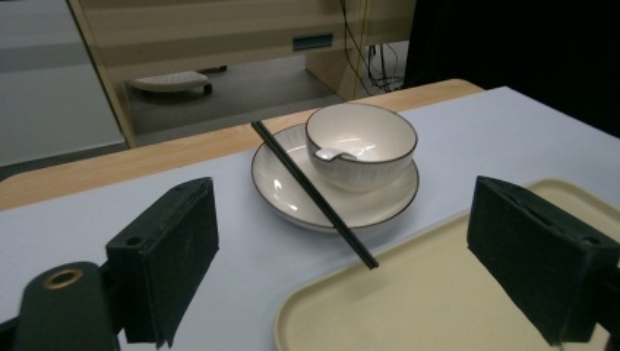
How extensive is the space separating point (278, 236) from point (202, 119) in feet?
4.721

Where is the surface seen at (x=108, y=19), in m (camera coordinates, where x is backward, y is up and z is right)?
(-1.086, 0.538, -0.695)

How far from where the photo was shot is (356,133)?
372mm

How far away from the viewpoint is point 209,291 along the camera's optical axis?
262 millimetres

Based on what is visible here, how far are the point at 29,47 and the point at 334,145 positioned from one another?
3.896 ft

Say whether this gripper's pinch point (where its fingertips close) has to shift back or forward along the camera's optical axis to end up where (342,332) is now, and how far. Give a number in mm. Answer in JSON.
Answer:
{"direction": "forward", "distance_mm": 125}

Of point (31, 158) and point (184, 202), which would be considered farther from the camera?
point (31, 158)

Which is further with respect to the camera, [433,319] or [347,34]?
[347,34]

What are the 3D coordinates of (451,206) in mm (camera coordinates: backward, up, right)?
(-349, -34, 155)

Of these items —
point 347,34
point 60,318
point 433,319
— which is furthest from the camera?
point 347,34

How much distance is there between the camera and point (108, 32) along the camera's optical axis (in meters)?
1.108

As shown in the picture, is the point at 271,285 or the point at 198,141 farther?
the point at 198,141

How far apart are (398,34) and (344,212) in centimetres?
159.1

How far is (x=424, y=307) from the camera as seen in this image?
0.839ft

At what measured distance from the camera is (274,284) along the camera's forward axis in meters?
0.270

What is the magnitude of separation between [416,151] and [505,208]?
36.2 cm

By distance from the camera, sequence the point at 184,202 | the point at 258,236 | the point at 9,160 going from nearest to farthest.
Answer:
1. the point at 184,202
2. the point at 258,236
3. the point at 9,160

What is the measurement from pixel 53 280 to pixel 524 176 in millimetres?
464

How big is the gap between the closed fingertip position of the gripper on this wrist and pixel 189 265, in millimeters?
55

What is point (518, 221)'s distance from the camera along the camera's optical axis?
0.251ft

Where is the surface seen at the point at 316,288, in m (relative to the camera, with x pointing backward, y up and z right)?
(-0.259, -0.092, 0.005)

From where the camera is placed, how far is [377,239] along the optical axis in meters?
0.311

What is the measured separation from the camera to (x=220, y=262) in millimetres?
284

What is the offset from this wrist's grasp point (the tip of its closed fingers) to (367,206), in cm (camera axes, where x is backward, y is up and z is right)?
(-21.9, -2.5, 5.0)

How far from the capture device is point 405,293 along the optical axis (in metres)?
0.264

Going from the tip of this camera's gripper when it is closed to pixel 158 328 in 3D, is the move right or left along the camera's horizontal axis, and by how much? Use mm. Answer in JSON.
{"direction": "left", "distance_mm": 41}

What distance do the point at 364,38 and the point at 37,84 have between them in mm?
1357
